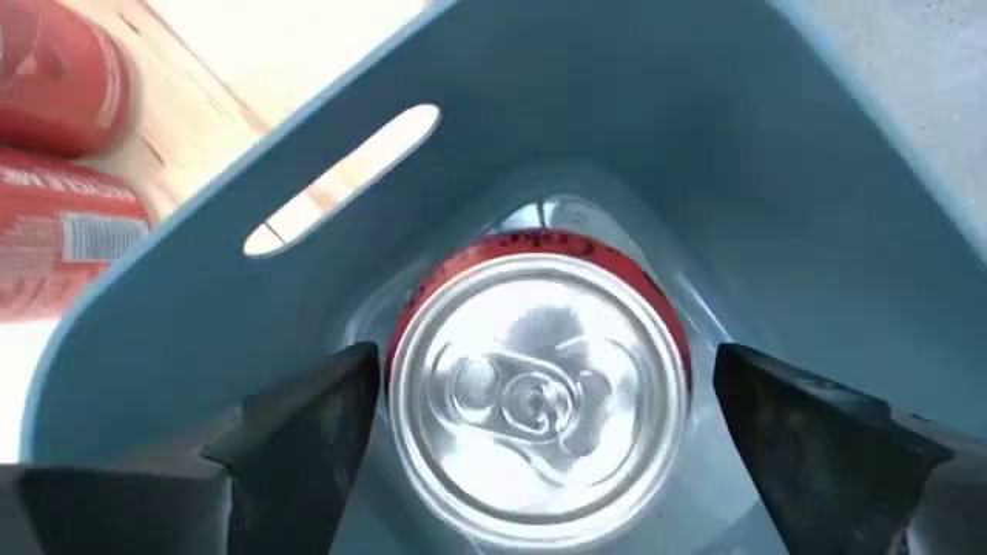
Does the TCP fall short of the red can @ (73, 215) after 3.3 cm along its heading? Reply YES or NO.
YES
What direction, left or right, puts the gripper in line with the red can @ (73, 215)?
Left
